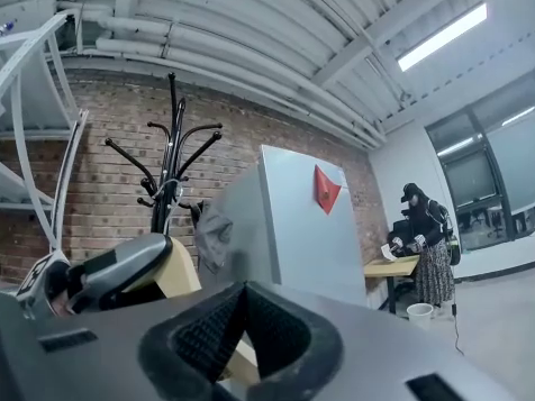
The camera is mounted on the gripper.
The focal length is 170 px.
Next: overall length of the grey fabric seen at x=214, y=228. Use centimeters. 15.4 cm
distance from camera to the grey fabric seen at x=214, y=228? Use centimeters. 46.6 cm
